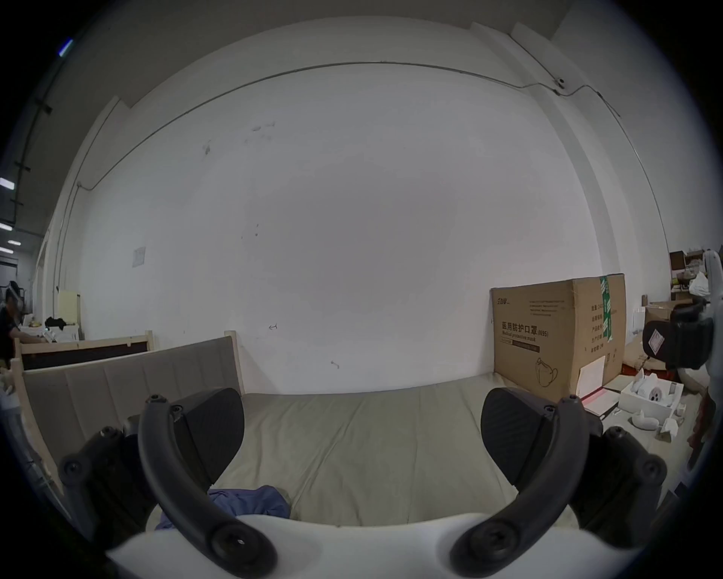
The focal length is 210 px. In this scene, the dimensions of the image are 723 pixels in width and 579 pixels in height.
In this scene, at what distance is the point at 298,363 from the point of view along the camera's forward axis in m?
1.115

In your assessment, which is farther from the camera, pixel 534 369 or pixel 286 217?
pixel 286 217

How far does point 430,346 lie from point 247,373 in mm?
1080

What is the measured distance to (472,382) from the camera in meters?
0.986

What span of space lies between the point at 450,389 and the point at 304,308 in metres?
0.881

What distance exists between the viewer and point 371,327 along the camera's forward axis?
111.7 centimetres

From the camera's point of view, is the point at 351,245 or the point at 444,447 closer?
the point at 444,447

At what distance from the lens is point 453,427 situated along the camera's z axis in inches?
24.28

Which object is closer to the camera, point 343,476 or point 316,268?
point 343,476

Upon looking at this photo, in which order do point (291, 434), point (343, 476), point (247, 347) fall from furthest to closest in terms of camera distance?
1. point (247, 347)
2. point (291, 434)
3. point (343, 476)

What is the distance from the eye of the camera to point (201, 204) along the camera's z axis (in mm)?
1186

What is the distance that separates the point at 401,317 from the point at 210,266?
1230mm

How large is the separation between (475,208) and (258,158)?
1.473 metres

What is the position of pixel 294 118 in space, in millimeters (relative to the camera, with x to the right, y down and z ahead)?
(-500, -1280, 1205)

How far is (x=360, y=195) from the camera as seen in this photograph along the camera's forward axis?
1.158 metres

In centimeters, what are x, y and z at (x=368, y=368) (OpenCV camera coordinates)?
(3.7, 41.8, 110.6)

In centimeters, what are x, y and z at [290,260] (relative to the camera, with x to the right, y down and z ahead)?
(-39.6, -16.7, 114.7)

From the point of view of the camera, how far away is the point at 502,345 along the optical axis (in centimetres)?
100.1

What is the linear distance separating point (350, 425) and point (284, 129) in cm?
183.5

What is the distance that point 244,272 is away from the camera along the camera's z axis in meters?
1.150

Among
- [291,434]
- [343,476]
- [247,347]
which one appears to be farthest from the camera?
[247,347]

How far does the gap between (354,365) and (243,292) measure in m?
0.773

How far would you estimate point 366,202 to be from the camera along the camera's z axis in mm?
1155
